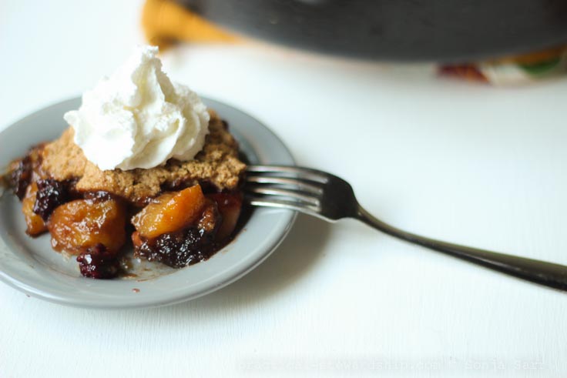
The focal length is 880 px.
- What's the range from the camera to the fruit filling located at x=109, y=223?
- 16.2in.
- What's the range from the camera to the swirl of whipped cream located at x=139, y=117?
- 16.6in.
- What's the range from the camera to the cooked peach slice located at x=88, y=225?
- 16.2in.
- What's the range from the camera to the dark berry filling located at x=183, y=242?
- 16.0in.
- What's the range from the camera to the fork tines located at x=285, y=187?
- 17.0in.
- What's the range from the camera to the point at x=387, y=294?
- 16.3in.
